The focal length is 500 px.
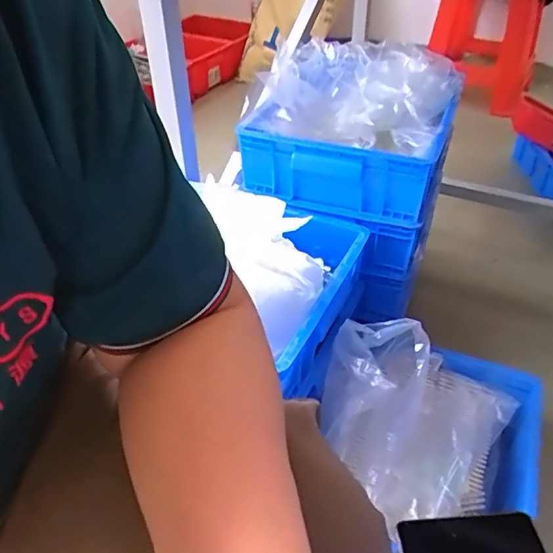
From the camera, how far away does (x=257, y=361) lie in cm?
28.7

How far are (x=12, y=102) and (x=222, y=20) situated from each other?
1976 millimetres

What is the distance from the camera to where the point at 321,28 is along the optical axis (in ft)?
5.556

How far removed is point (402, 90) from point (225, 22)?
1379 millimetres

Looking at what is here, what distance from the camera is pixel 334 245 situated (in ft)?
2.489

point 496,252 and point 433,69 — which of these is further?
point 496,252

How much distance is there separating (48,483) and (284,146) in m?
0.551

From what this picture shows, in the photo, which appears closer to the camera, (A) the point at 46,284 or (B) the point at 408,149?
(A) the point at 46,284

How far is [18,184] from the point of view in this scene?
0.642 ft

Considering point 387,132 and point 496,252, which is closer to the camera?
point 387,132

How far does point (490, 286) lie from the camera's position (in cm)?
116.3

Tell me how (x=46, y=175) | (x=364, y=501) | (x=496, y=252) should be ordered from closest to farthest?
1. (x=46, y=175)
2. (x=364, y=501)
3. (x=496, y=252)

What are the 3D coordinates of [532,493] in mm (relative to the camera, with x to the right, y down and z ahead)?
(401, 340, 778)

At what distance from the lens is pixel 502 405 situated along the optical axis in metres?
0.744

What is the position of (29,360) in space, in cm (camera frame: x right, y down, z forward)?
(-12.1, 4.1, 24.3)

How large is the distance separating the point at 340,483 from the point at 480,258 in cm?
94.7

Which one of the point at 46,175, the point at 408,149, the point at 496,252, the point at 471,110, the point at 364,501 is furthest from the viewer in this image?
the point at 471,110

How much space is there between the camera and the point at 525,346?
122.7 centimetres

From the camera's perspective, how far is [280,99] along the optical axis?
773 mm

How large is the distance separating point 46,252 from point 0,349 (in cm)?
4.8

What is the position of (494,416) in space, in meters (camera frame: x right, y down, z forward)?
(0.316, 0.203, 0.717)

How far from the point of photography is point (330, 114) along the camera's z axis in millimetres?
803

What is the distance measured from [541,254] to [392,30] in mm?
1052
